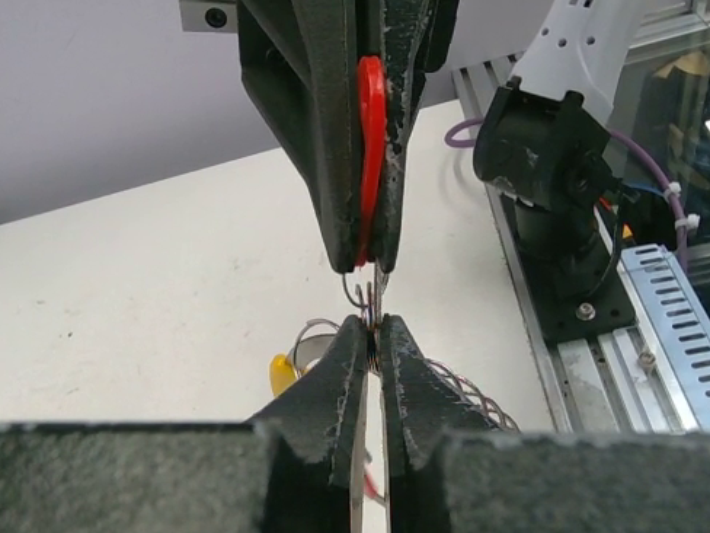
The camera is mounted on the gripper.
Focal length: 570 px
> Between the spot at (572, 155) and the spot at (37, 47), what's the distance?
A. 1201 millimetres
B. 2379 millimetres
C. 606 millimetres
C. 606 millimetres
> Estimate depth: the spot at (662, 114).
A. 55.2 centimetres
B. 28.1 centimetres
A. 55.2 centimetres
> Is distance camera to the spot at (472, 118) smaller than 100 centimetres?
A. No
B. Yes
B. Yes
